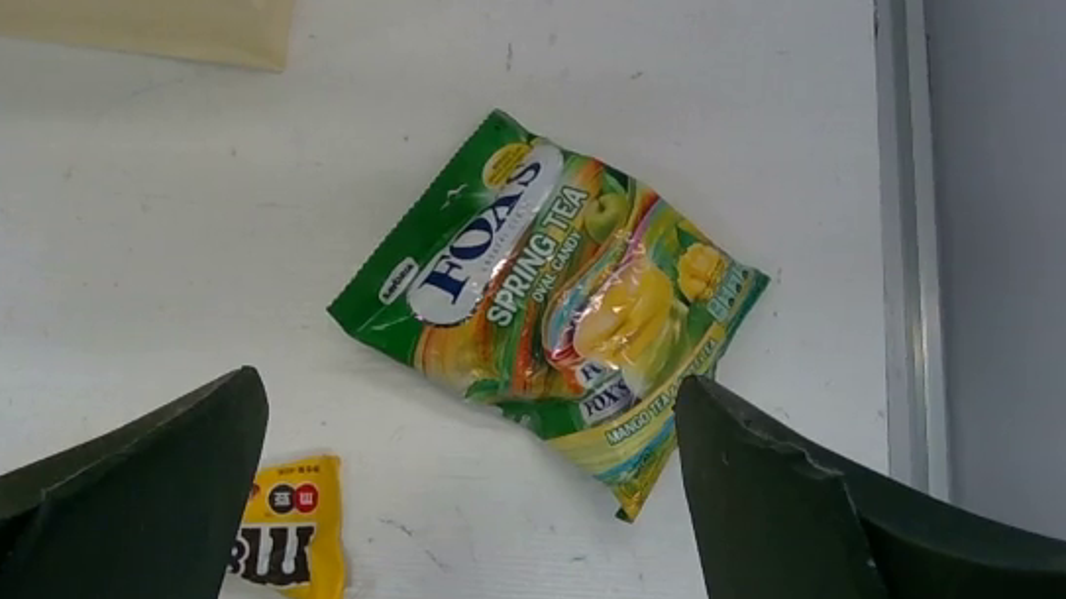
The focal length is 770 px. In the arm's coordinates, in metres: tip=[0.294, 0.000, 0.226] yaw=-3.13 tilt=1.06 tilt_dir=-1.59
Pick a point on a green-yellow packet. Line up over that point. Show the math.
Green-yellow packet: pixel (542, 283)
Where the gripper would land: (465, 417)
Gap right in the image: about 0.031 m
Gap up in the image: about 0.055 m
Image right, in the arm's axes = (cos(yaw), sin(yaw)) = (cos(-3.13), sin(-3.13)) = (-1.000, -0.012)
Image up, in the arm's axes = (-sin(yaw), cos(yaw)) = (0.012, -1.000)
Move = gap right * image right + gap up * image up = 0.031 * (-1.000, -0.012) + 0.055 * (0.012, -1.000) = (-0.030, -0.055) m
Goal = tip + move = (0.294, 0.000) + (-0.030, -0.055) = (0.264, -0.055) m
Distance to move = sqrt((-0.030)^2 + (-0.055)^2) = 0.063 m
Lined up before moving (within 0.02 m)? 0.063 >= 0.02, so no
